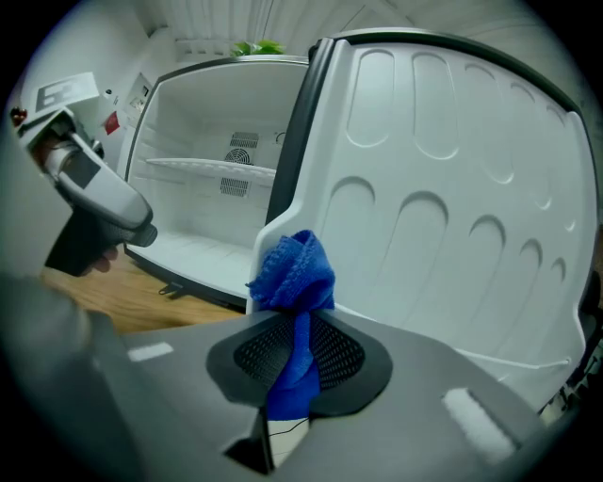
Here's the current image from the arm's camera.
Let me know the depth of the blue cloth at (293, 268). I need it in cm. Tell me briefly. In this image, the depth of the blue cloth at (293, 268) is roughly 9.6 centimetres.
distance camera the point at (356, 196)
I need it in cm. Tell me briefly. From where the picture was taken, the point at (356, 196) is about 11.6 centimetres away.
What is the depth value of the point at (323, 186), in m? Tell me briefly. From where the picture was taken, the point at (323, 186) is about 0.127 metres away.
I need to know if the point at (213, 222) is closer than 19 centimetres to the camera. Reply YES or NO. NO
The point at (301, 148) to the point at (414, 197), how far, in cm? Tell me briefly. The 3D distance between the point at (301, 148) and the point at (414, 197) comes to 10.8 centimetres.
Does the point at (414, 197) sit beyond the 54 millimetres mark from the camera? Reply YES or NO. YES
